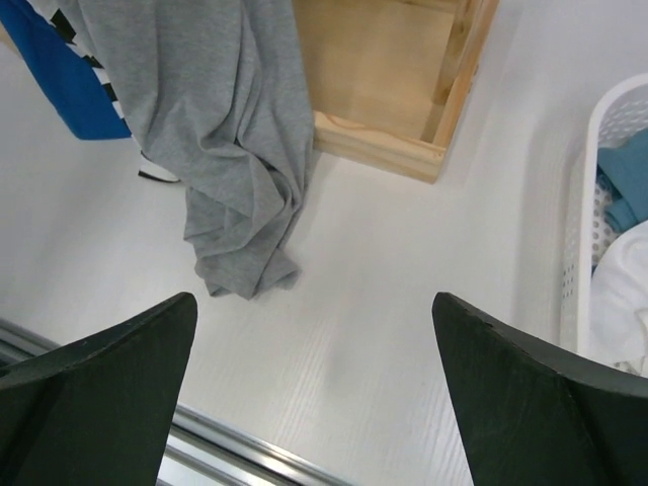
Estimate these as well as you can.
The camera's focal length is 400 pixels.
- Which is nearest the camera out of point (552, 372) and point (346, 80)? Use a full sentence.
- Between point (552, 372) and point (346, 80), the lens is nearest to point (552, 372).
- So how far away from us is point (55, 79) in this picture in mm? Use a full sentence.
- The camera sees point (55, 79) at a depth of 438 millimeters.
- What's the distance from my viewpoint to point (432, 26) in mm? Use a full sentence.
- The distance between the lens and point (432, 26) is 473 millimeters.
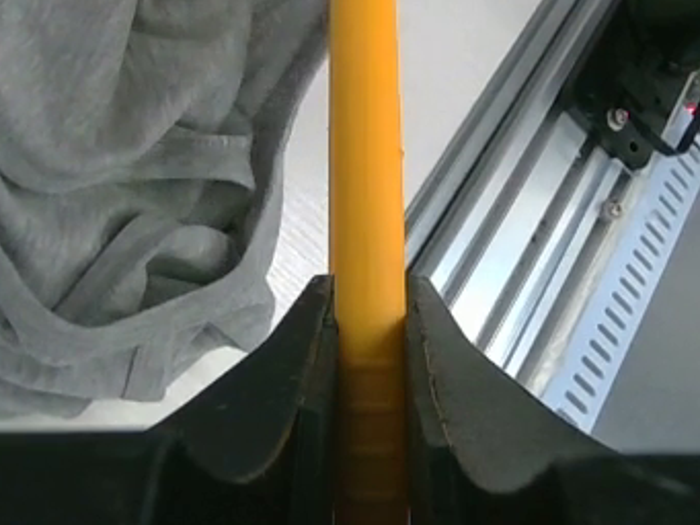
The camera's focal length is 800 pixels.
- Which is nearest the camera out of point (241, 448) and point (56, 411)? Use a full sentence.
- Between point (241, 448) and point (56, 411), the lens is nearest to point (241, 448).
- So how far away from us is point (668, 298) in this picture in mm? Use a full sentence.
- The camera sees point (668, 298) at a depth of 476 millimeters.
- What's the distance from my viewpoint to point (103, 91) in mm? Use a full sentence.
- The distance between the lens and point (103, 91) is 251 millimeters.
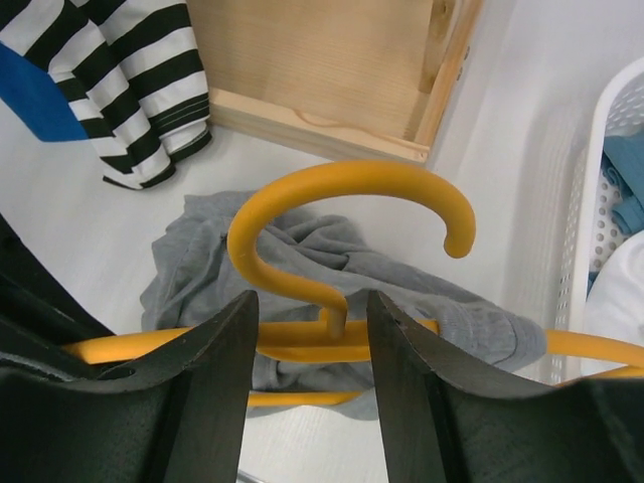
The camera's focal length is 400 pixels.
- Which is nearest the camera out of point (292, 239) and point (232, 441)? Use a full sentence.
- Between point (292, 239) and point (232, 441), the lens is nearest to point (232, 441).
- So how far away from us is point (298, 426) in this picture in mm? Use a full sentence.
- The camera sees point (298, 426) at a depth of 348 millimeters.
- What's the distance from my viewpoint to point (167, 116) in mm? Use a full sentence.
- The distance between the lens and point (167, 116) is 378 millimeters.
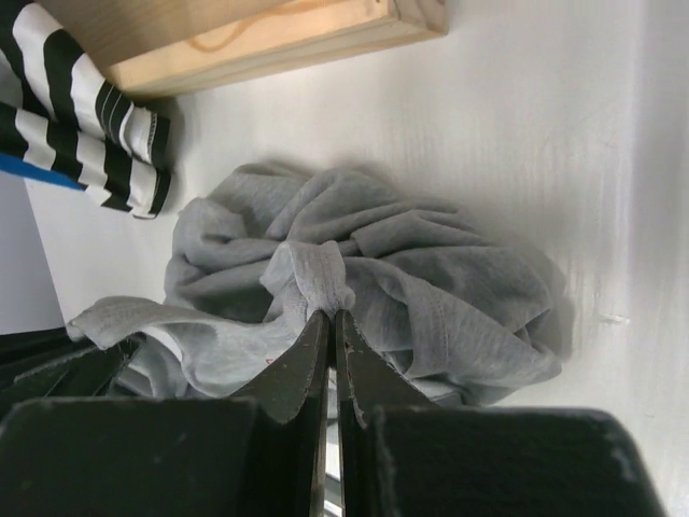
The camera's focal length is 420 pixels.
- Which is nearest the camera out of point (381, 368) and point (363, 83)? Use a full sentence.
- Between point (381, 368) and point (363, 83), the lens is nearest to point (381, 368).
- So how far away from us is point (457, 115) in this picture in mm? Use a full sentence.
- The camera sees point (457, 115) at a depth of 200 millimeters.
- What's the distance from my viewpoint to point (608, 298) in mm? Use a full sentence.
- The distance between the lens and point (608, 298) is 181 millimeters.
